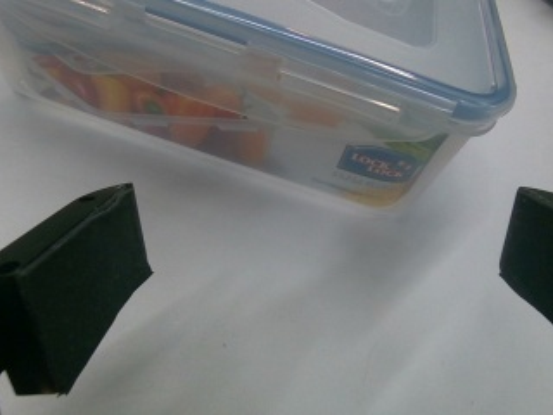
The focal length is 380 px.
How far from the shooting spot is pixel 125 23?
126 mm

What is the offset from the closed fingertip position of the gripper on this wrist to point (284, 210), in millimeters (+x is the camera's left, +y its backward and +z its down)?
(13, -44, -1)

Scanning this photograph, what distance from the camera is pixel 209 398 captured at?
4.33 inches

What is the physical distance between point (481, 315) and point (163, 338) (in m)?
0.118

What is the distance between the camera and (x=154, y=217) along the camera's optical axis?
0.142 m

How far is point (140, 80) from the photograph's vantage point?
146 mm

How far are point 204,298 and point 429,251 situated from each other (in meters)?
0.094

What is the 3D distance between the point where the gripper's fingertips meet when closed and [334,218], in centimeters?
4.6

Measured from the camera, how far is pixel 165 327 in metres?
0.119

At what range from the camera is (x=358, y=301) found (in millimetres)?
136

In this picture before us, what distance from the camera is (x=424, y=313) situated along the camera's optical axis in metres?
0.138

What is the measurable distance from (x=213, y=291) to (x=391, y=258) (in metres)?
0.072

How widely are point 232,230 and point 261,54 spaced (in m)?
0.064

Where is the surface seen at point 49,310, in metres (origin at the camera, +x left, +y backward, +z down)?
(0.037, -0.064, 0.017)

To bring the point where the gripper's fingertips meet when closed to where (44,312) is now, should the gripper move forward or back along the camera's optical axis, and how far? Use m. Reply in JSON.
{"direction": "back", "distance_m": 0.048}

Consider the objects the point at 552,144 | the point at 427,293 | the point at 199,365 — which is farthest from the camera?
the point at 552,144

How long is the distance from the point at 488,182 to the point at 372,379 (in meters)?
0.125

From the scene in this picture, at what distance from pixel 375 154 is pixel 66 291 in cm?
11.6

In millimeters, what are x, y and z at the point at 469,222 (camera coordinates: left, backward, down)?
(-90, -170, 7)

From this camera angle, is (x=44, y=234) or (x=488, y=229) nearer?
(x=44, y=234)

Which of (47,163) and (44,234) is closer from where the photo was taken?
(44,234)

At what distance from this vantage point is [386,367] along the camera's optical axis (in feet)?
0.407

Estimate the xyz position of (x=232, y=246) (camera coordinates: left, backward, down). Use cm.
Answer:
(1.6, -14.1, 1.4)

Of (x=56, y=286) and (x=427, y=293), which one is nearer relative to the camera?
(x=56, y=286)

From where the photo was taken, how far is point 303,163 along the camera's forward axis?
0.521 ft

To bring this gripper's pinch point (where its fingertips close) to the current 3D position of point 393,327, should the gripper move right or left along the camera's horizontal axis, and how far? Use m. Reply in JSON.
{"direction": "right", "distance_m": 0.026}

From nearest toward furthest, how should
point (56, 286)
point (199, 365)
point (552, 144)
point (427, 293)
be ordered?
point (56, 286), point (199, 365), point (427, 293), point (552, 144)
